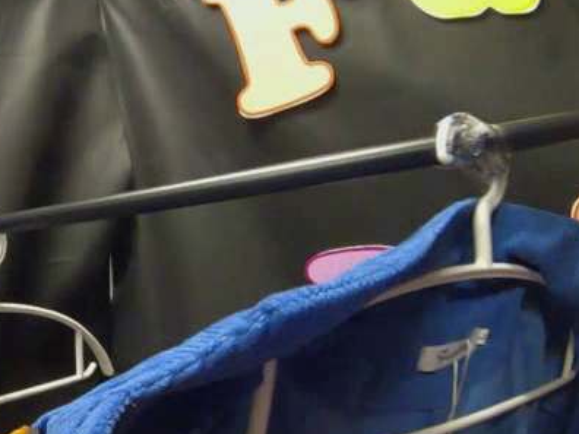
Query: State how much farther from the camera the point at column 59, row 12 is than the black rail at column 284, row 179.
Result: 52.5cm behind.
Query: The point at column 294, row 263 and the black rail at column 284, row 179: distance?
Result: That's roughly 43.6cm.
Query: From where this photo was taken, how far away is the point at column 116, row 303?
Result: Estimated at 78.2cm.
